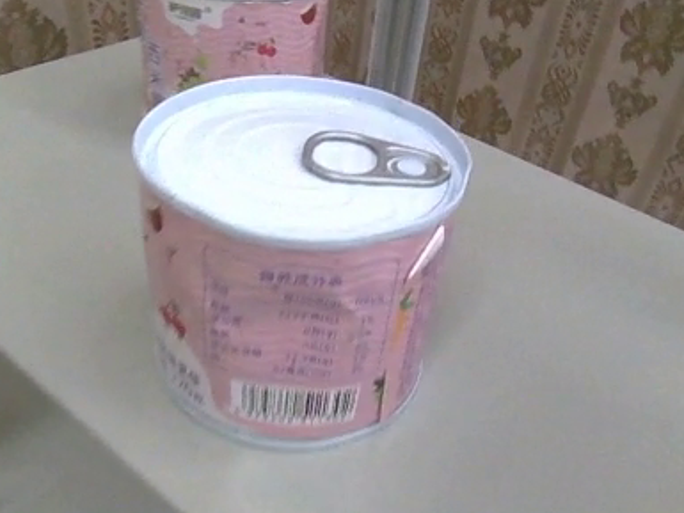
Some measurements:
From the viewpoint of this photo, the pink-labelled can near <301, 196> is 14.3 cm away.
By my estimate, the silvery pull-tab lid near <398, 164> is 15.6 cm from the camera.
To fit around the pink-labelled can near <301, 196>, the fingers should spread 6.5 cm.
